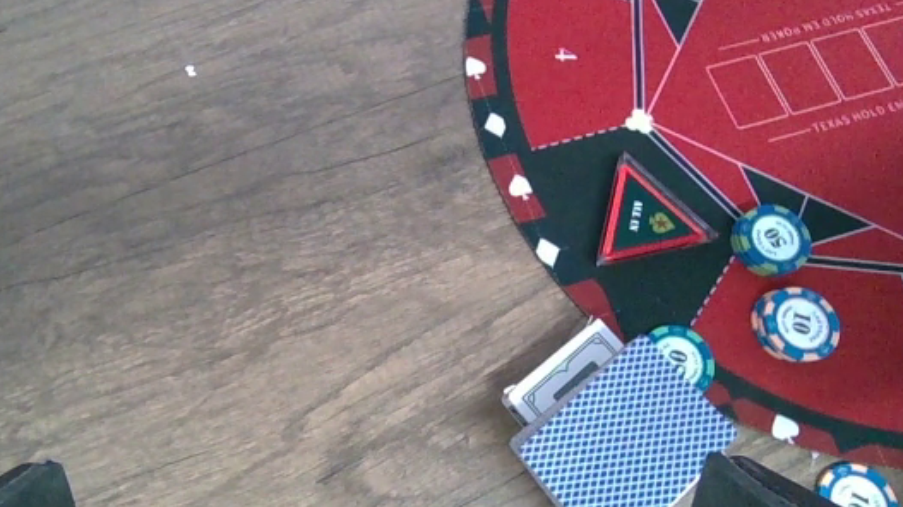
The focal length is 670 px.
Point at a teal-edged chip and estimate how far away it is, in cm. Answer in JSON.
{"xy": [687, 351], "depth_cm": 35.6}
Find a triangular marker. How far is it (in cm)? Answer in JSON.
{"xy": [650, 223], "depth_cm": 37.9}
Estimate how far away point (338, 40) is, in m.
0.424
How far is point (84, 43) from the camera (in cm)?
42.0
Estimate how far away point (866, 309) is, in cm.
36.9
